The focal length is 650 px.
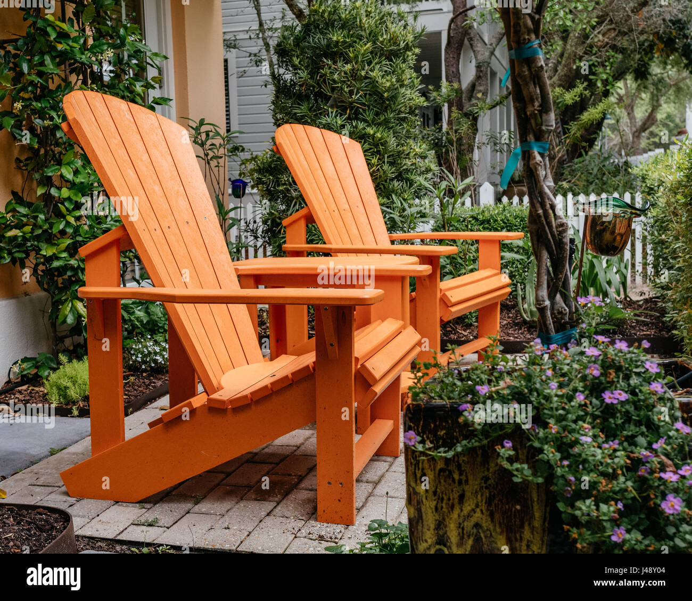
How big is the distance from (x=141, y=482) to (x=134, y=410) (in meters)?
1.31

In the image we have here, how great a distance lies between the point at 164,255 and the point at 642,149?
106 ft

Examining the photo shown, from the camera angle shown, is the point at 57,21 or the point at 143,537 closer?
the point at 143,537

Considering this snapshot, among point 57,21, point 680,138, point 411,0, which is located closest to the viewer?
point 57,21

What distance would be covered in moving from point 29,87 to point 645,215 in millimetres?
5034

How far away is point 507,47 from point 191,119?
4.40m

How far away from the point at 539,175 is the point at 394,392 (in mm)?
1231

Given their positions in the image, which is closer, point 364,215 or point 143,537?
point 143,537

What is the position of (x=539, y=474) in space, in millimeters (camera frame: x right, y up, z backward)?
(427, -383, -1441)

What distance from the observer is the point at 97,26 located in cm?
416

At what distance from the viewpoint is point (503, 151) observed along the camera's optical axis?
10.7 m

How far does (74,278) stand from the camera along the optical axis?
401 cm

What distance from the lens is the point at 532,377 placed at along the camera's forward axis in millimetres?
1501

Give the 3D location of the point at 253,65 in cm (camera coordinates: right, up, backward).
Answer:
(-156, 398, -1104)

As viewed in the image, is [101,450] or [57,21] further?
[57,21]

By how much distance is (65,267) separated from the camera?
3928 mm

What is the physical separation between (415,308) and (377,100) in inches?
97.9

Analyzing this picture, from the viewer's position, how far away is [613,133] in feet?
86.8

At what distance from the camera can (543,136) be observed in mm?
2004

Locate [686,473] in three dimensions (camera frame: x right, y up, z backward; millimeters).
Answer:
(701, -356, -1342)

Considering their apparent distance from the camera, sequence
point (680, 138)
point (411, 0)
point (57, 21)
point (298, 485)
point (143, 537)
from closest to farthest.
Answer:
point (143, 537) < point (298, 485) < point (57, 21) < point (680, 138) < point (411, 0)

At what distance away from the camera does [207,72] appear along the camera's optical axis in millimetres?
6289

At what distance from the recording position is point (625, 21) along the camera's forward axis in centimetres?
962
